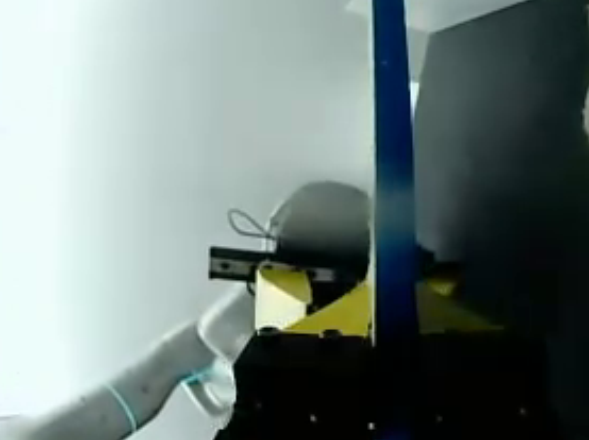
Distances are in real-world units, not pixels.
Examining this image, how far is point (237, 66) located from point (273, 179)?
1.337 feet

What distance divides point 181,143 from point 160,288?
22.58 inches

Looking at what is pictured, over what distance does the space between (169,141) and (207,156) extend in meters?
0.150

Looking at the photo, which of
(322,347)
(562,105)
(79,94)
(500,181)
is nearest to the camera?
(322,347)

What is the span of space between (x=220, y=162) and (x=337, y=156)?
412 millimetres

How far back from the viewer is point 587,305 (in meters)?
0.225

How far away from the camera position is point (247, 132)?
5.012 ft

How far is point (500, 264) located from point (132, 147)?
1.459m

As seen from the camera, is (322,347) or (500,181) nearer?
(322,347)

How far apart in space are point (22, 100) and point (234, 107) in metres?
0.908

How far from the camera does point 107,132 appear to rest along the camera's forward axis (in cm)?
154.3

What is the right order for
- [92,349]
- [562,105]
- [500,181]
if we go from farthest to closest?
[92,349] > [500,181] > [562,105]

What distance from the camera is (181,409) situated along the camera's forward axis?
1697 mm

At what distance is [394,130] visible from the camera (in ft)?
0.308

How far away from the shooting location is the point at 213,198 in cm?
160.6

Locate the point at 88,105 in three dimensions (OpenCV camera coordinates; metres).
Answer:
(-0.785, -0.377, 1.515)

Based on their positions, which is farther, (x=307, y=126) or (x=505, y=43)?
(x=307, y=126)

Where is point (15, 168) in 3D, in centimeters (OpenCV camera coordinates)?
(-117.4, -13.7, 160.7)

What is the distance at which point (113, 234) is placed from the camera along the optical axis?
5.430 ft

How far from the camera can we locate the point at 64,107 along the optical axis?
4.992 ft

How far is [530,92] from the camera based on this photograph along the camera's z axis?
32.0 cm

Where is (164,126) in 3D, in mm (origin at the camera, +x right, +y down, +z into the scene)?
(-468, -309, 1528)
